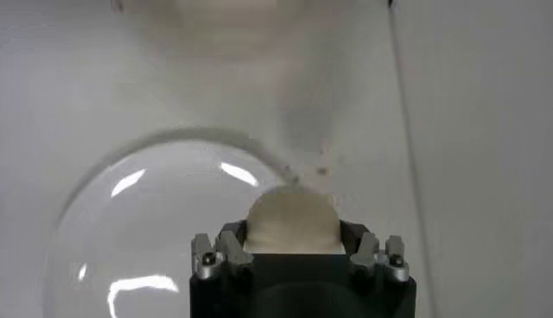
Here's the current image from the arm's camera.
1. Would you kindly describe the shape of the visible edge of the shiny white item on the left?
Its visible edge is curved, like part of a circle.
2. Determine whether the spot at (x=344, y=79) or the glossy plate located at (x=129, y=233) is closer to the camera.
the glossy plate located at (x=129, y=233)
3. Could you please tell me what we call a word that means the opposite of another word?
An antonym.
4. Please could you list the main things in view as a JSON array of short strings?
["black and silver gripper", "pale beige rounded object", "glossy white round dish", "light-coloured surface"]
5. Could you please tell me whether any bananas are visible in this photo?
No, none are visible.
